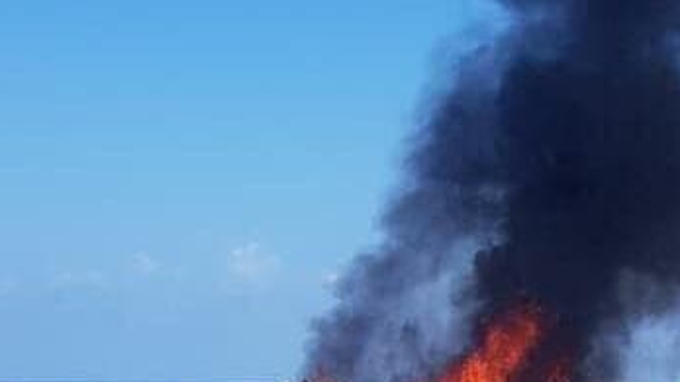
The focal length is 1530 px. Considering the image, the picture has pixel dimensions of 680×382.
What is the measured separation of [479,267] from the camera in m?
20.3

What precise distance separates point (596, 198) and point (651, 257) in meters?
1.16

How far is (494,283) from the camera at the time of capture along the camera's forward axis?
20.1 meters

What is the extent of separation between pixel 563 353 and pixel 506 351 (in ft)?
3.51

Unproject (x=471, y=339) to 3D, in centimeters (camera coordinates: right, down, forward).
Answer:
(163, 186, 1895)

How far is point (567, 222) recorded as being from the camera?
66.6ft

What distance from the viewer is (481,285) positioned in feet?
66.2

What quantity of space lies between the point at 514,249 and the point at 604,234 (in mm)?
1289

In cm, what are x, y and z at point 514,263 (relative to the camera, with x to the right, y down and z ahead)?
(230, 96, 2010)

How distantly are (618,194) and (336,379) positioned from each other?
4.57 metres

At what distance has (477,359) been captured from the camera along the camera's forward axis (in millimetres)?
18267

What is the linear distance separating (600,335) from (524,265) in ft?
4.62

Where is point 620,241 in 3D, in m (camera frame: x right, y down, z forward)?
(3.82, 0.69, 20.61)

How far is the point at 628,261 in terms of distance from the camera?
20.6 m

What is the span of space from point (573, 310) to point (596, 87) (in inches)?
121

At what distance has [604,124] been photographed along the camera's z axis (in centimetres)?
2037

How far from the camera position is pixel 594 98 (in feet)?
67.0

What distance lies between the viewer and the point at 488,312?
1952cm
